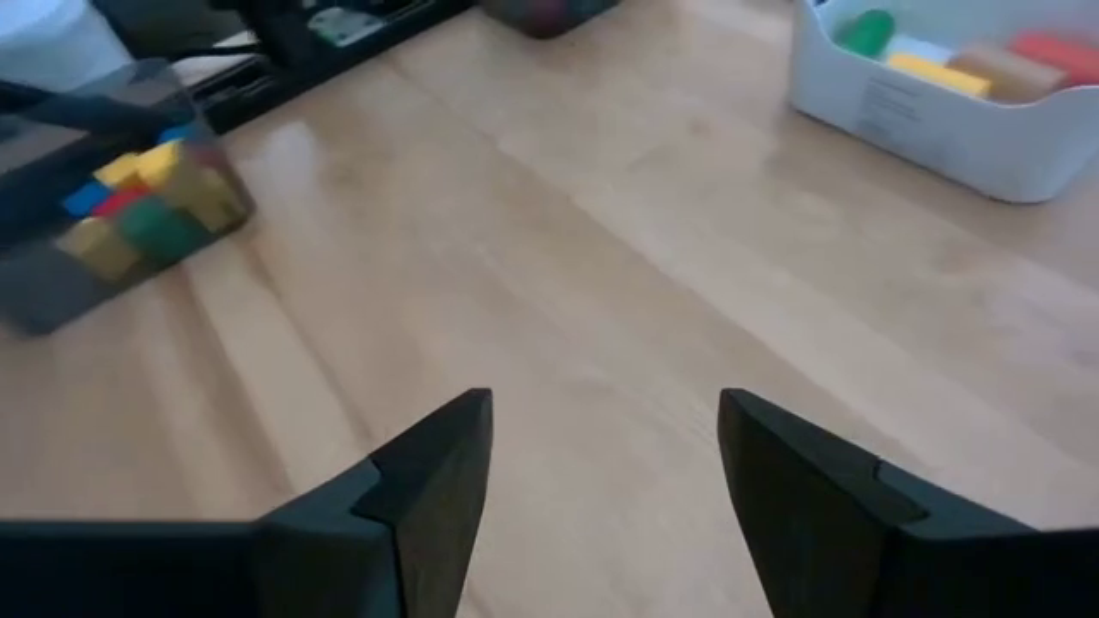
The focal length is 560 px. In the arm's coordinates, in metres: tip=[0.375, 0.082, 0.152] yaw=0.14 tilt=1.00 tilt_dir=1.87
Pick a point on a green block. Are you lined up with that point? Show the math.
Green block: pixel (165, 234)
Going straight down, the gripper lands at: (666, 570)
Gap right in the image ≈ -0.324 m
Gap up in the image ≈ 0.226 m
Image right, in the arm's axes = (cos(yaw), sin(yaw)) = (cos(0.14), sin(0.14)) = (0.990, 0.140)
Image up, in the arm's axes = (-sin(yaw), cos(yaw)) = (-0.140, 0.990)
Move = gap right * image right + gap up * image up = -0.324 * (0.990, 0.140) + 0.226 * (-0.140, 0.990) = (-0.352, 0.178) m
Goal = tip + move = (0.375, 0.082) + (-0.352, 0.178) = (0.023, 0.260) m
Length of the move = sqrt((-0.352)^2 + 0.178^2) = 0.394 m
Lined up (within 0.02 m)? 0.394 >= 0.02, so no
